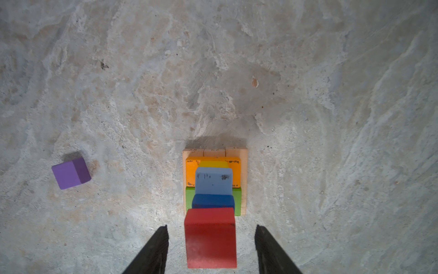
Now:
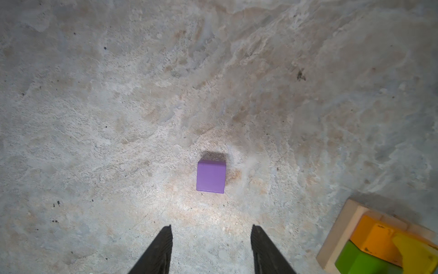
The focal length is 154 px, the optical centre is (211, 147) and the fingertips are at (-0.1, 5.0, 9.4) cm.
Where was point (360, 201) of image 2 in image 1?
[193, 147]
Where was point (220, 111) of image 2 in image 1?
[60, 118]
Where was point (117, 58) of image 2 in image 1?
out of view
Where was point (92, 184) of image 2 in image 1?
out of view
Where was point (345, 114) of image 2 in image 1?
[149, 82]
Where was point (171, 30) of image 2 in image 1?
out of view
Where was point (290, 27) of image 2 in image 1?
[78, 31]
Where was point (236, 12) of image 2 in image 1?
[35, 35]
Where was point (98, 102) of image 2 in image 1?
out of view
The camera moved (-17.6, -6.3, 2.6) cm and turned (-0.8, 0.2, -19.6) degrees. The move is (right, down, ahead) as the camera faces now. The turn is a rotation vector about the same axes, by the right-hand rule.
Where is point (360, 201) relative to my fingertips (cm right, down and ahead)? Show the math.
In image 1: (193, 147)
Lens distortion: small
Corrected for the turn = (193, 147) rotated by (0.8, -0.2, 19.6) degrees = (194, 139)
Disparity in x = 194 − 360 = -166 px
Pixels from centre = 194 − 211 = -17 px
Depth = (focal length × move right − pixels from centre × move ahead) ÷ disparity = (154 × (-17.6) − (-17) × 2.6) ÷ (-166) = (-2710.4 − (-44.2)) ÷ (-166) = -2666.2 ÷ (-166) = 16.1 cm
Right of the camera ≈ 15.7 cm
Down from the camera ≈ 5.2 cm
Offset = (right, down, depth) − fingertips = (15.7, 5.2, 16.1) − (-0.1, 5.0, 9.4) = (15.8, 0.2, 6.7) cm
Would closing now pinch that exact spot? no
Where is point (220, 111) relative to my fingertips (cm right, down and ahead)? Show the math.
In image 1: (60, 118)
Lens distortion: small
Corrected for the turn = (60, 118) rotated by (0.8, -0.2, 19.6) degrees = (77, 66)
Disparity in x = 77 − 220 = -143 px
Pixels from centre = 77 − 211 = -134 px
Depth = (focal length × move right − pixels from centre × move ahead) ÷ disparity = (154 × (-17.6) − (-134) × 2.6) ÷ (-143) = (-2710.4 − (-348.4)) ÷ (-143) = -2362 ÷ (-143) = 16.5 cm
Right of the camera ≈ 1.0 cm
Down from the camera ≈ -3.6 cm
Offset = (right, down, depth) − fingertips = (1.0, -3.6, 16.5) − (-0.1, 5.0, 9.4) = (1.1, -8.6, 7.1) cm
Would closing now pinch that exact spot? no
